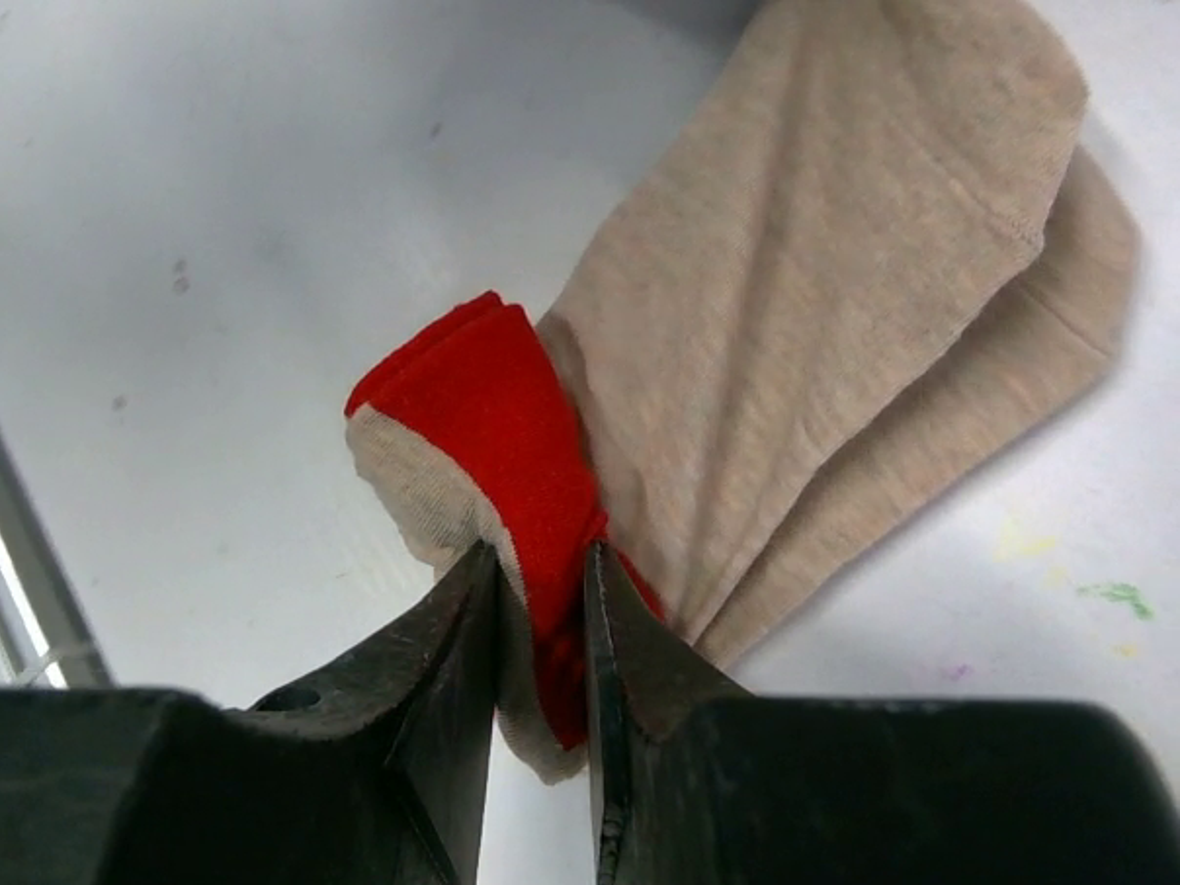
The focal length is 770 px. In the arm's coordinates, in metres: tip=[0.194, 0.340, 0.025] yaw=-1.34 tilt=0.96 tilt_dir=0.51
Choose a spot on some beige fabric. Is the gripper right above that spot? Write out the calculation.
Beige fabric: pixel (770, 366)
Where the gripper would land: (575, 553)
Error right in the picture ≈ 0.041 m
Error up in the picture ≈ 0.036 m
Picture right, in the arm's axes = (cos(yaw), sin(yaw)) = (cos(-1.34), sin(-1.34)) = (0.229, -0.973)
Picture up, in the arm's axes = (-sin(yaw), cos(yaw)) = (0.973, 0.229)
Move = error right × picture right + error up × picture up = 0.041 × (0.229, -0.973) + 0.036 × (0.973, 0.229) = (0.044, -0.032) m
New position = tip + move = (0.194, 0.340) + (0.044, -0.032) = (0.238, 0.308) m
Distance to move = √(0.044² + (-0.032)²) = 0.054 m
Lined up (within 0.02 m)? 0.054 ≥ 0.02, so no
